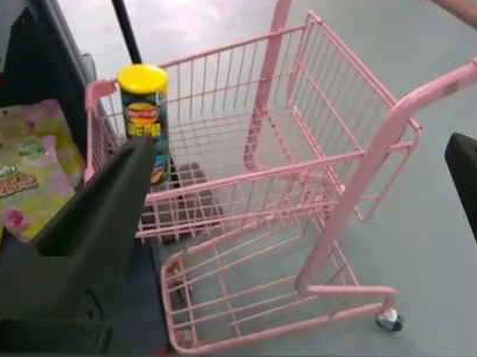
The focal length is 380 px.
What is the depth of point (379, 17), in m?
2.369
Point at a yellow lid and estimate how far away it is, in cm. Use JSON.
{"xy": [140, 77], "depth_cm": 54.5}
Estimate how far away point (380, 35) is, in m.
2.230
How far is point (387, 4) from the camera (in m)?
2.502
